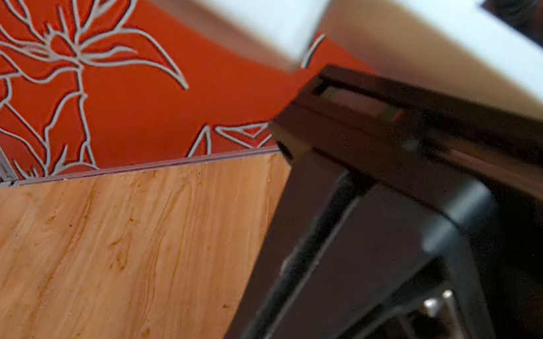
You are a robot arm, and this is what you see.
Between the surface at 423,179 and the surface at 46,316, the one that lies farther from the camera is the surface at 46,316.
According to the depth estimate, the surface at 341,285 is 10 centimetres from the camera.
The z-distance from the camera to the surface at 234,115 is 67 centimetres.
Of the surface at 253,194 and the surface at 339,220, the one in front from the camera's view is the surface at 339,220.
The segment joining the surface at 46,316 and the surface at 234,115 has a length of 37 centimetres.
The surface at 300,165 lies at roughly 13 centimetres from the camera.
